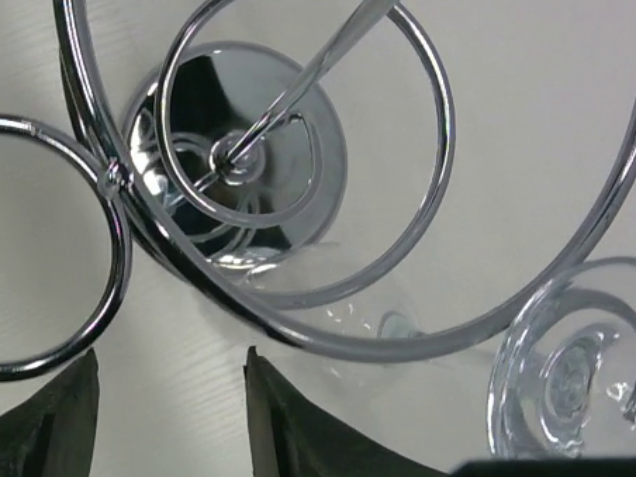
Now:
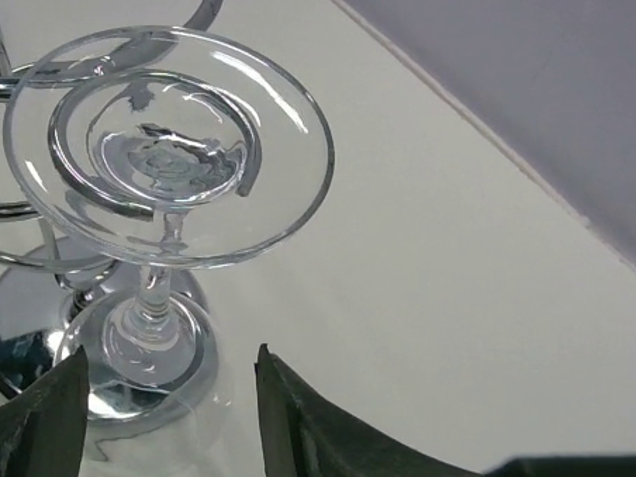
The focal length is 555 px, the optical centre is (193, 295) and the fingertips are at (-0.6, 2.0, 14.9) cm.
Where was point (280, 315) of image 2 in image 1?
[418, 167]
